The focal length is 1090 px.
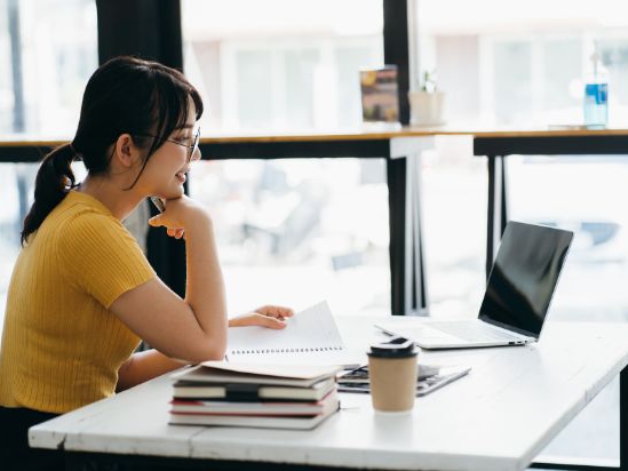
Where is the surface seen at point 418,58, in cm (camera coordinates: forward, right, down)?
(382, 36, -62)

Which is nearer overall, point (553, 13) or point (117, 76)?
point (117, 76)

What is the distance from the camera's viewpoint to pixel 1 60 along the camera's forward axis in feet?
14.1

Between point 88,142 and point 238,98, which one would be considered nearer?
point 88,142

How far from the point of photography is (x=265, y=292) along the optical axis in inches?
158

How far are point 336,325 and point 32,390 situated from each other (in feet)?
2.05

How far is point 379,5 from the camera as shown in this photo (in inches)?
150

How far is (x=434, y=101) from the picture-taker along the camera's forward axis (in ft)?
11.6

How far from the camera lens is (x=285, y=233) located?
13.0 feet

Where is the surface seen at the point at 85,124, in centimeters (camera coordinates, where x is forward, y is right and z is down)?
(197, -41, -20)

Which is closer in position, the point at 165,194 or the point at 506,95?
the point at 165,194

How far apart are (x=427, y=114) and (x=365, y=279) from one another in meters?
0.67

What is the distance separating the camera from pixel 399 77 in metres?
3.83

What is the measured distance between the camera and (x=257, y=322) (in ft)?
7.13

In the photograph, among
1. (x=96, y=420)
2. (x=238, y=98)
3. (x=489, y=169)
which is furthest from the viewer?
(x=238, y=98)

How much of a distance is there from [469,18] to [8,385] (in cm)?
231

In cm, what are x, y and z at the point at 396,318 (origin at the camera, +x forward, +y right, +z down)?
(237, 18, 18)

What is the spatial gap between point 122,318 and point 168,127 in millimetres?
369

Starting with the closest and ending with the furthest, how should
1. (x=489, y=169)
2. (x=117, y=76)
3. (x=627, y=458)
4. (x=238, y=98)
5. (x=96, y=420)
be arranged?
1. (x=96, y=420)
2. (x=117, y=76)
3. (x=627, y=458)
4. (x=489, y=169)
5. (x=238, y=98)

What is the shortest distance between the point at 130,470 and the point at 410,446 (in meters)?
0.48

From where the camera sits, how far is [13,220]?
14.6 feet

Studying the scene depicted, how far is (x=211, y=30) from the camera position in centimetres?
406

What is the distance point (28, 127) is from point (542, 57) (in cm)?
201
